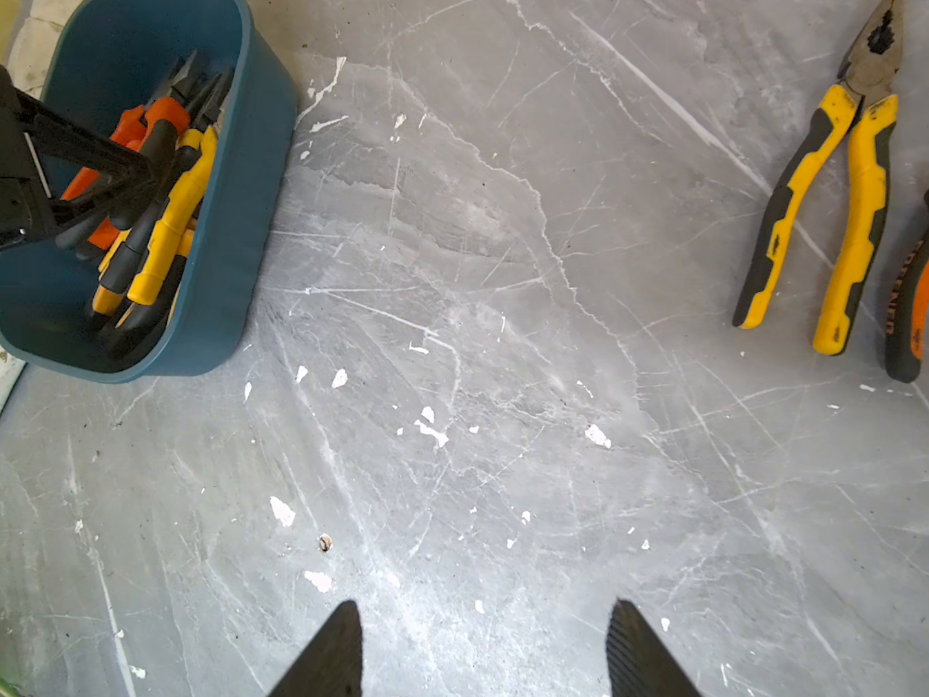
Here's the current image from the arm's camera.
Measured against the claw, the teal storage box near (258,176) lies left.
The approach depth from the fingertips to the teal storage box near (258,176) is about 25.5 centimetres.
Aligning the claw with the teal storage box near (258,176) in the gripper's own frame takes 14.1 centimetres left and 5.4 centimetres up.
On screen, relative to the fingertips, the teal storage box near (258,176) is higher.
